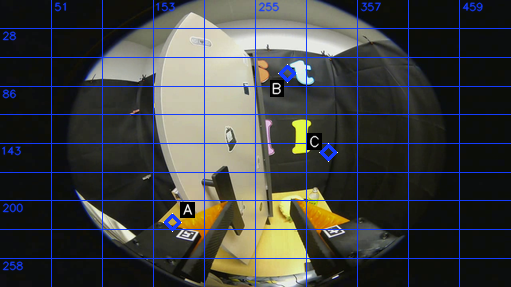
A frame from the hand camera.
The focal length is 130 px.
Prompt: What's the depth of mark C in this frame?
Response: Depth: 1.065 m.

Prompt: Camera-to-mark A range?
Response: 0.590 m, roughly.

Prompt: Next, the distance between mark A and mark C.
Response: It comes to 1.397 m.

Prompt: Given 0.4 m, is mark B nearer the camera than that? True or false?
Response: false

